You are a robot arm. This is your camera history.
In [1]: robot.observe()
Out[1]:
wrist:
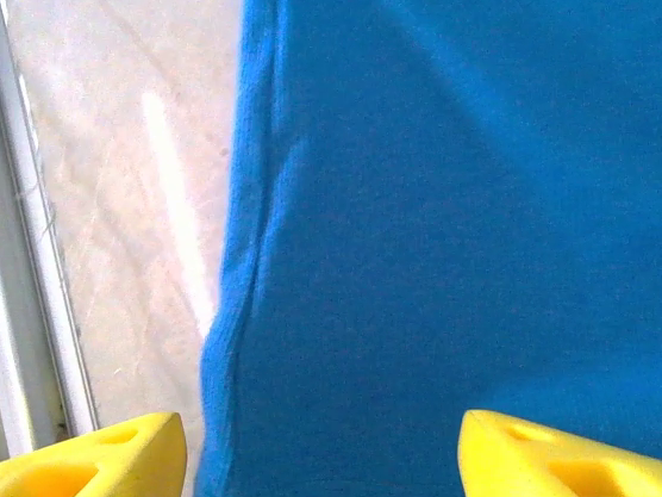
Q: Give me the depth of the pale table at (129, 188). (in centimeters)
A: 14.8 centimeters
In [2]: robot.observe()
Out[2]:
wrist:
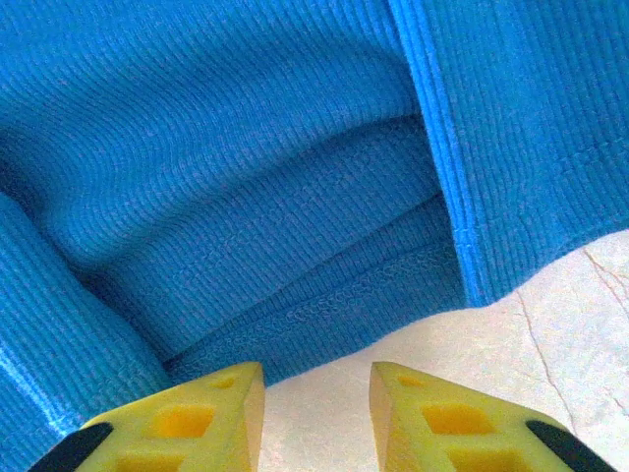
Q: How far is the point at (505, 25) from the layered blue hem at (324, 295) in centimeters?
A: 6.9 centimeters
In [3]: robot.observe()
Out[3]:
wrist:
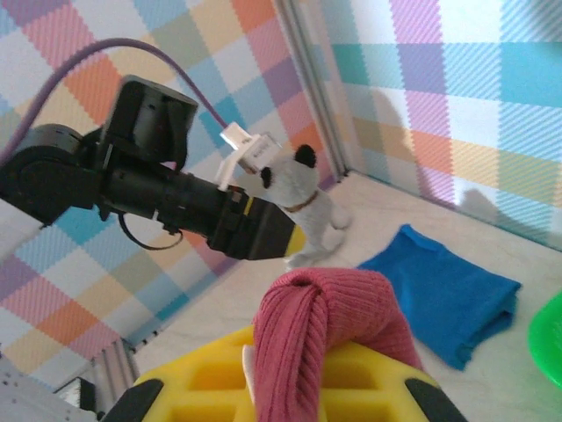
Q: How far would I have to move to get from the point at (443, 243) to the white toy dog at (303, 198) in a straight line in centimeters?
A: 28.8 centimeters
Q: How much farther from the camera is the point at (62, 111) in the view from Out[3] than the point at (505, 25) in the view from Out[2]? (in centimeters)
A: 51.2 centimeters
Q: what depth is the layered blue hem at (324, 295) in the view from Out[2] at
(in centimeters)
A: 9.6 centimeters
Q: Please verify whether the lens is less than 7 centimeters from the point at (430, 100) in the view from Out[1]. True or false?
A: false
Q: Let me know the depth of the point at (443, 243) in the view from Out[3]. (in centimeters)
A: 66.9 centimeters
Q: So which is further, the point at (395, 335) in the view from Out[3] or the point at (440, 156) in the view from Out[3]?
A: the point at (440, 156) in the view from Out[3]
